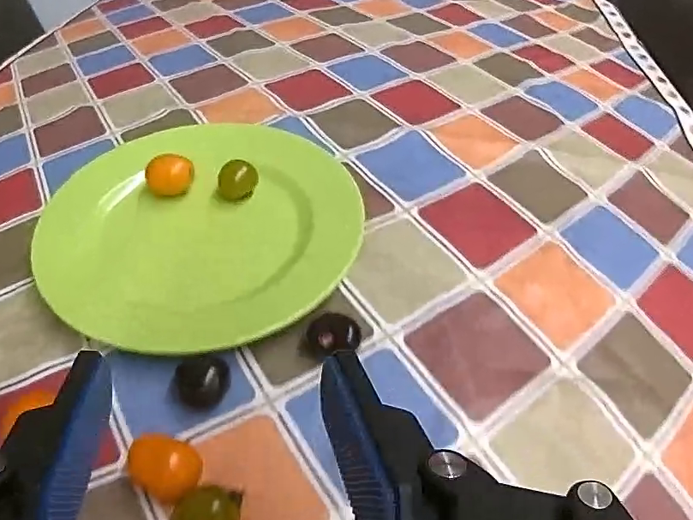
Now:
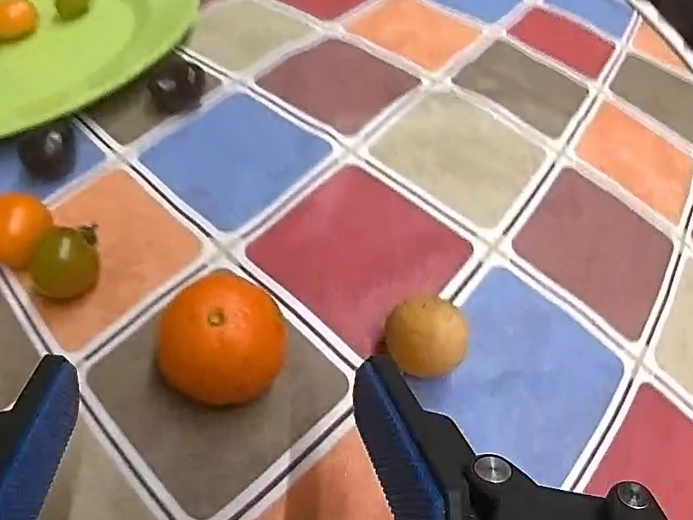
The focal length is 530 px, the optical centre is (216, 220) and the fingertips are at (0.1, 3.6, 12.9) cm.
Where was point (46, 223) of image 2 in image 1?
[198, 474]
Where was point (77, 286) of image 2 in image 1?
out of view
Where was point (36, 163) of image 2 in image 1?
[190, 389]
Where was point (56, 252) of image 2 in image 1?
[207, 508]
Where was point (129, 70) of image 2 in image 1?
[292, 314]
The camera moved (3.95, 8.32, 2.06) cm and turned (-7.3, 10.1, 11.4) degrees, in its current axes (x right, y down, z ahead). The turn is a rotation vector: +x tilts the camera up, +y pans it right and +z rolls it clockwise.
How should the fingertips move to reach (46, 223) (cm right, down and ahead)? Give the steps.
In image 1: (198, 474)
Lens distortion: too large to triangulate
Depth by eye ≈ 19.9 cm
Right of the camera ≈ -6.6 cm
Down from the camera ≈ 0.1 cm
Offset = (right, down, depth) − fingertips = (-6.6, 0.1, 19.9) − (0.1, 3.6, 12.9) = (-6.7, -3.5, 7.0) cm
Is that point where the fingertips would close? no
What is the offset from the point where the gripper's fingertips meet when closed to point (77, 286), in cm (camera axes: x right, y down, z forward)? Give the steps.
In image 1: out of view, so can't triangulate
Depth by eye ≈ 18.5 cm
Right of the camera ≈ -5.0 cm
Down from the camera ≈ 2.4 cm
Offset = (right, down, depth) − fingertips = (-5.0, 2.4, 18.5) − (0.1, 3.6, 12.9) = (-5.1, -1.2, 5.6) cm
Is that point where the fingertips would close? no
